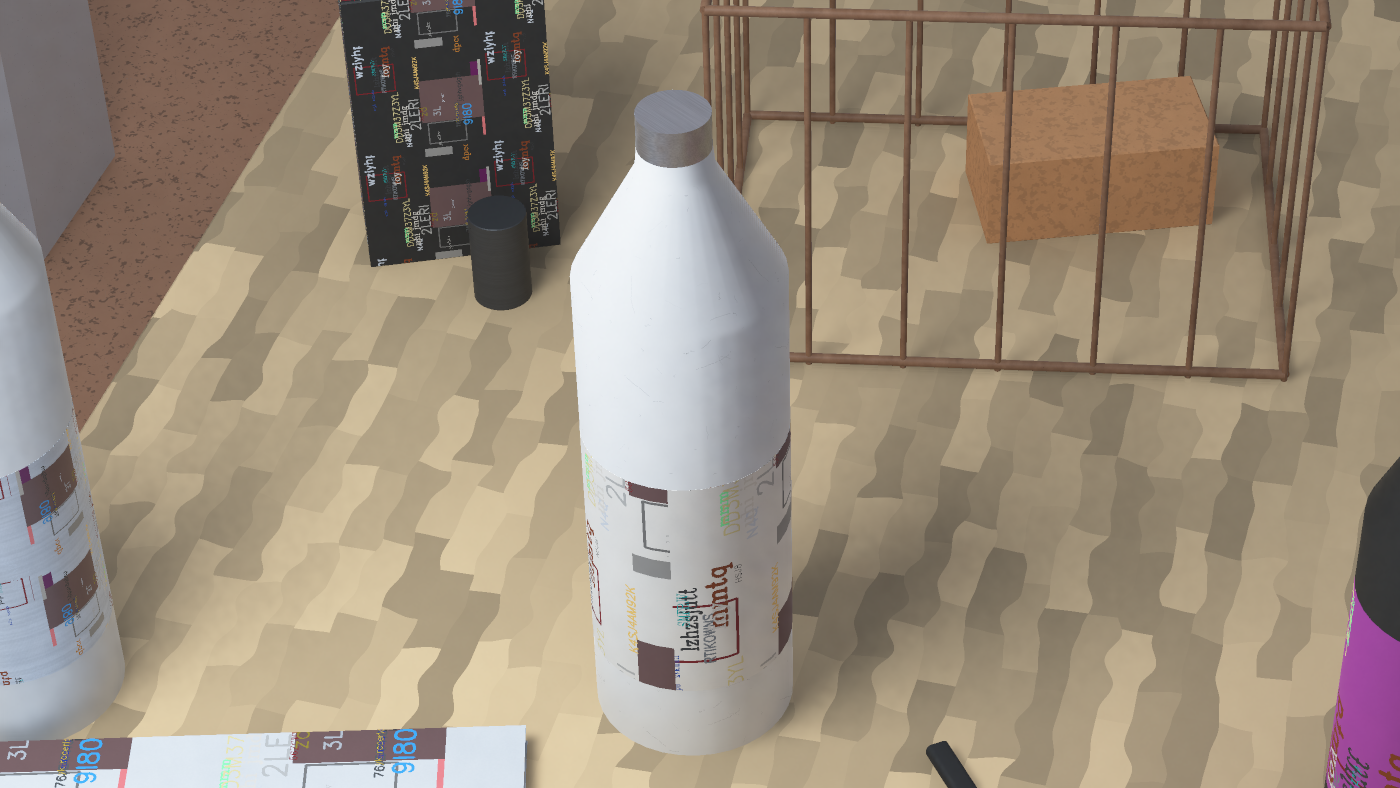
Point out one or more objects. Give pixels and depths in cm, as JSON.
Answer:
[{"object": "cylinder", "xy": [499, 252], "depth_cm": 159.8}]

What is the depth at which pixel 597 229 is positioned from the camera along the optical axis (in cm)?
124.7

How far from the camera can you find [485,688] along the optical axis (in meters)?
1.411

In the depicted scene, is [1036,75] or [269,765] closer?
[269,765]

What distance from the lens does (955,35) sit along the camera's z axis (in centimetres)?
180.9

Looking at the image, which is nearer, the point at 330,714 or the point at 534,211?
the point at 330,714

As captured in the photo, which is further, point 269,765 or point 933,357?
point 933,357

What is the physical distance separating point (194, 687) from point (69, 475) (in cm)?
13.8

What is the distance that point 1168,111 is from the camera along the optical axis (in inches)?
65.12

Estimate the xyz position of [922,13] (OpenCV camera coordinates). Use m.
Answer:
(0.102, -0.175, 1.443)

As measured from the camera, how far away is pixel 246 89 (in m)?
2.964

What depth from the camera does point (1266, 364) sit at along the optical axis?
1.573 m

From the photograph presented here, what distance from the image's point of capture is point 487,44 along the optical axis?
5.175 feet

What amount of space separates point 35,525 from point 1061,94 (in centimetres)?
62.5

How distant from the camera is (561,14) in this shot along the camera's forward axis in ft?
6.026

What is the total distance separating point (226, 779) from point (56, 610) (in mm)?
103

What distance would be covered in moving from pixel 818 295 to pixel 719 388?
38.6 centimetres

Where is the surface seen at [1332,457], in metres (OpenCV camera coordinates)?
(0.305, 0.031, 1.517)
